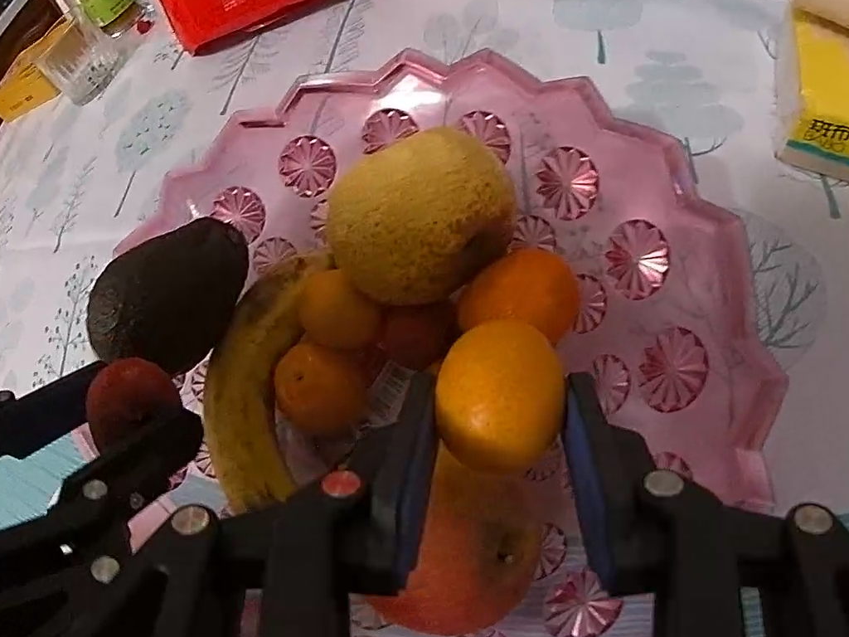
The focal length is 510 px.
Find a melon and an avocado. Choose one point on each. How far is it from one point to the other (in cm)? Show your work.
Melon: pixel (419, 224), depth ≈ 16.0 cm
Avocado: pixel (167, 299), depth ≈ 16.1 cm
Gap in the image plane ≈ 10.3 cm
Depth gap = 16.1 - 16.0 = 0.1 cm
Total distance = √(gap in the image plane² + depth gap²) = √(10.3² + 0.1²) = 10.3 cm
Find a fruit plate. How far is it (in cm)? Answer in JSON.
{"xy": [714, 265], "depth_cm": 15.6}
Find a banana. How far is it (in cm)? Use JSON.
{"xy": [241, 390], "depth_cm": 18.1}
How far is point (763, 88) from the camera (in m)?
0.264
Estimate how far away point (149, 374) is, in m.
0.124
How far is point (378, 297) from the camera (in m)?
0.180
